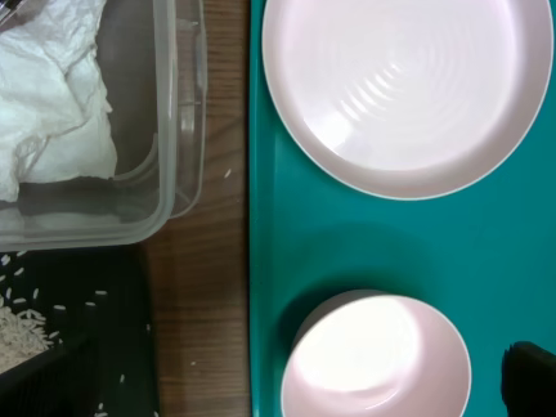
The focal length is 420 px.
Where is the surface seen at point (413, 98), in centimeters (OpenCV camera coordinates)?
(9.1, -7.3, 27.4)

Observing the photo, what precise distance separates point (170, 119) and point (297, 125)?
10.8cm

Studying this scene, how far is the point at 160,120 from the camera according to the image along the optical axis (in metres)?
0.17

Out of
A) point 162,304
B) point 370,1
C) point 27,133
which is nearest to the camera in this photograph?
point 27,133

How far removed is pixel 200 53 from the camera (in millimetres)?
258

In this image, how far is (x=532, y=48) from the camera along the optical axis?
0.884 ft

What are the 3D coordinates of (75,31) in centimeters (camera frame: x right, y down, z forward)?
(-11.0, -9.7, 23.4)

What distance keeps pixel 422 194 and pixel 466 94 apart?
0.08 metres

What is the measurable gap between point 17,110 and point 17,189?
0.140 feet

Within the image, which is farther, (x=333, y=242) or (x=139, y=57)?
(x=333, y=242)

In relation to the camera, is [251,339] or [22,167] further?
[251,339]

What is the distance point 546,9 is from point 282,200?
21.3 cm

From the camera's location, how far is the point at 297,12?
25.7 cm

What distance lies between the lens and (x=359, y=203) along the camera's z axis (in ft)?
0.93

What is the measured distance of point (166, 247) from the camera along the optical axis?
27.8 centimetres

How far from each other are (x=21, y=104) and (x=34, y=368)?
0.20 m

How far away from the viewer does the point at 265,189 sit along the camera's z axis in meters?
0.28

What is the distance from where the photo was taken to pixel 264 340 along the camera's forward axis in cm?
29.0

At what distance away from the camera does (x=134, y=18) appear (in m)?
0.25

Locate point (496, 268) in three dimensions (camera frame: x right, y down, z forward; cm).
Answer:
(16.1, 4.4, 29.8)

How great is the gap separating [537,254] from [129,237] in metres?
0.28

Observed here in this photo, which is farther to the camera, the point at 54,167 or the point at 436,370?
the point at 436,370

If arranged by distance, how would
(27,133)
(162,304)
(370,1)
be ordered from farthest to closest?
1. (162,304)
2. (370,1)
3. (27,133)
